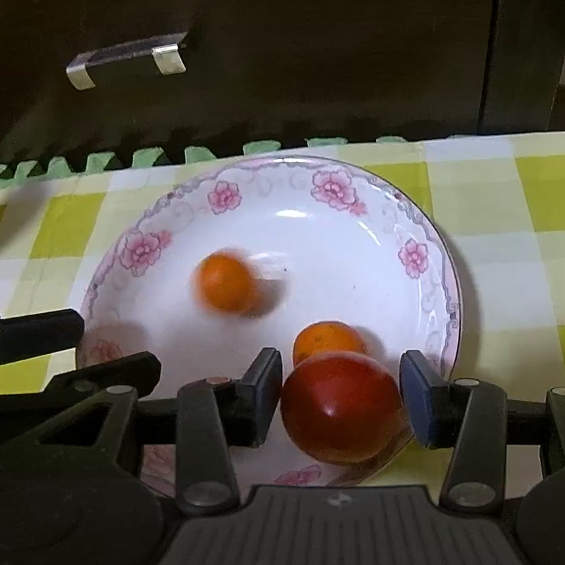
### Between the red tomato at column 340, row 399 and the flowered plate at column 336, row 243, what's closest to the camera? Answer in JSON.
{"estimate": "red tomato"}

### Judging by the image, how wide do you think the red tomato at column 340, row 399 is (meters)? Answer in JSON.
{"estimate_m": 0.035}

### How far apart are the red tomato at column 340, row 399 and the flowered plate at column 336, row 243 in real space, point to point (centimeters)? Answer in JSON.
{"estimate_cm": 12.4}

